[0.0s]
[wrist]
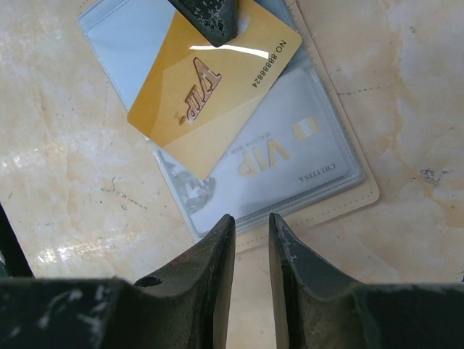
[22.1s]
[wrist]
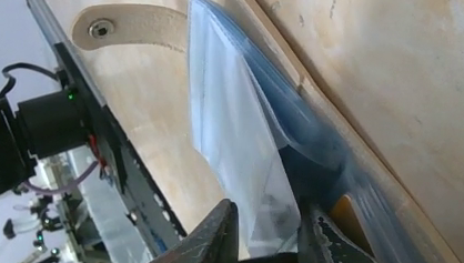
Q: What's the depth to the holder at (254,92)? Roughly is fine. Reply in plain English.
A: The distance between the lens and the holder at (254,92) is 0.14 m.
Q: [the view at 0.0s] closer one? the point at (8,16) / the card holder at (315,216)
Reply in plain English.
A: Depth-wise, of the point at (8,16) and the card holder at (315,216), the nearer is the card holder at (315,216).
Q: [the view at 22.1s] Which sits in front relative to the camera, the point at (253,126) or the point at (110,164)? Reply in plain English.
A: Weighing the point at (253,126) against the point at (110,164) for camera distance, the nearer is the point at (253,126).
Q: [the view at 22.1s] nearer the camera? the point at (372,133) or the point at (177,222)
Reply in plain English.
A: Depth-wise, of the point at (372,133) and the point at (177,222), the nearer is the point at (372,133).
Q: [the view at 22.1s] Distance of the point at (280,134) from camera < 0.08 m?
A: nope
